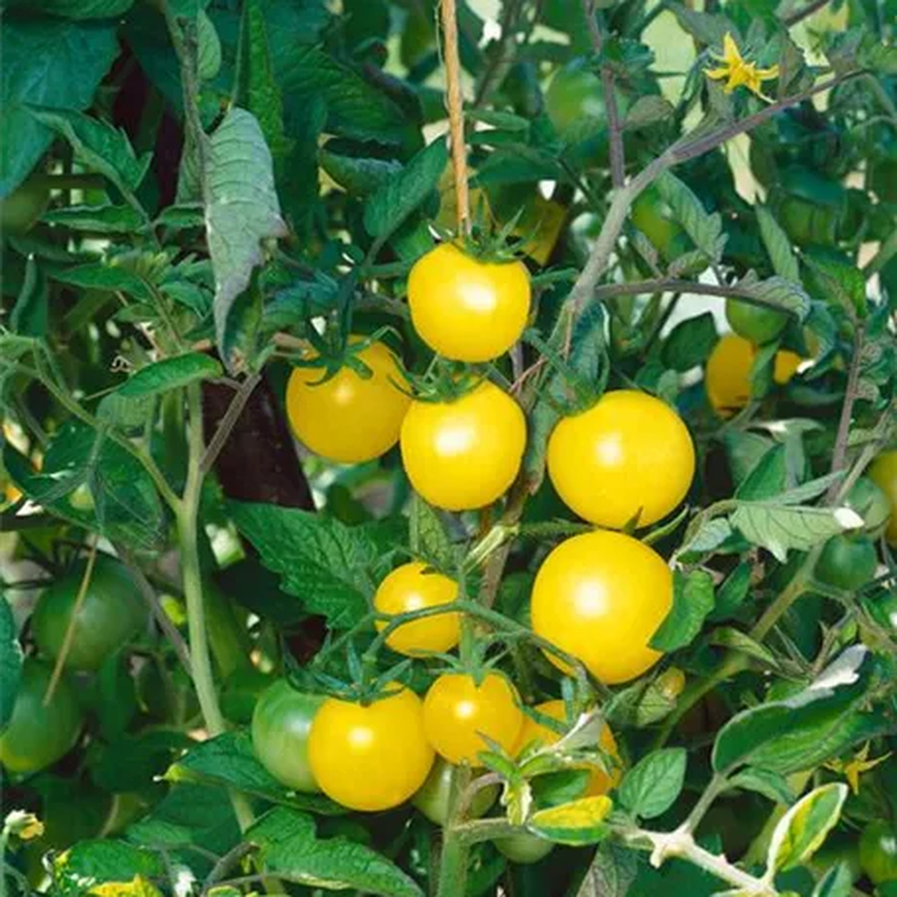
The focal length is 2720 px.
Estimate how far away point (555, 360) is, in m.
0.60
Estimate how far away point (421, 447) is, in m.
0.62
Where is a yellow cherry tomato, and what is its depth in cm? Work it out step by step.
Position in the image: (602, 602)
Opposite edges: (583, 536), (626, 681)
Size in pixels = sqrt((626 - 583)^2 + (681 - 536)^2) = 151 px
Real size: about 3.4 cm
Distance = focal length * real size / size in pixels = 2720 * 3.4 / 151 = 61.2 cm
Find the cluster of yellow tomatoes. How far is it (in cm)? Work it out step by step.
Position in the image: (473, 477)
Opposite edges: (429, 787), (520, 264)
Size in pixels = sqrt((520 - 429)^2 + (787 - 264)^2) = 531 px
Real size: about 12.0 cm
Distance = focal length * real size / size in pixels = 2720 * 12.0 / 531 = 61.5 cm
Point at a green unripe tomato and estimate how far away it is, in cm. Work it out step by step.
Position in the image: (91, 616)
Opposite edges: (40, 648), (134, 583)
Size in pixels = sqrt((134 - 40)^2 + (648 - 583)^2) = 114 px
Real size: about 3.3 cm
Distance = focal length * real size / size in pixels = 2720 * 3.3 / 114 = 78.7 cm
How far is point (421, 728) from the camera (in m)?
0.63
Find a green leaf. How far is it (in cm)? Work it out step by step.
Position in the image: (239, 209)
Opposite edges: (229, 366), (244, 111)
Size in pixels = sqrt((244 - 229)^2 + (366 - 111)^2) = 255 px
Real size: about 5.4 cm
Distance = focal length * real size / size in pixels = 2720 * 5.4 / 255 = 57.6 cm
